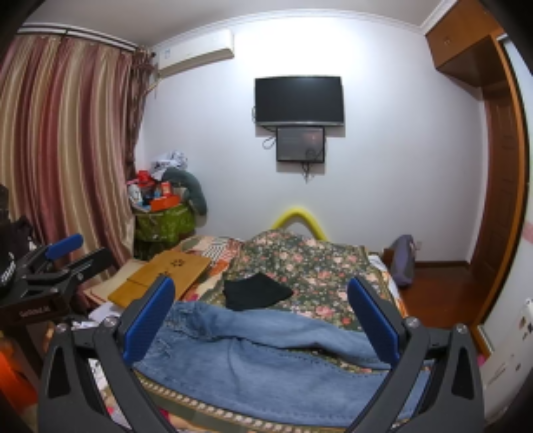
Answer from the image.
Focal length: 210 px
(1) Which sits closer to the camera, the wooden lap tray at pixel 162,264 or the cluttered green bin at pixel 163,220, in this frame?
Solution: Closer: the wooden lap tray
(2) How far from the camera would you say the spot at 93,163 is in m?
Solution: The spot at 93,163 sits about 1.19 meters away.
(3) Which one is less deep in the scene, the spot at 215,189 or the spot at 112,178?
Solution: the spot at 112,178
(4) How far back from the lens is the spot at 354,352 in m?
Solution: Roughly 0.38 meters from the viewpoint.
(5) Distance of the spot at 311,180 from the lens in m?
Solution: Its depth is about 1.66 meters.
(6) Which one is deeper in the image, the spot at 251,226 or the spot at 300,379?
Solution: It's the spot at 251,226.
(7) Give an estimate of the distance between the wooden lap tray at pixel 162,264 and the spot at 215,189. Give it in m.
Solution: Around 1.03 meters, point to point.
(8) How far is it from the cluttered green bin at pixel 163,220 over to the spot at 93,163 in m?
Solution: Straight line: 0.81 meters.
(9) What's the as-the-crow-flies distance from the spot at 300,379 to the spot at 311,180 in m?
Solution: Close to 1.52 meters.
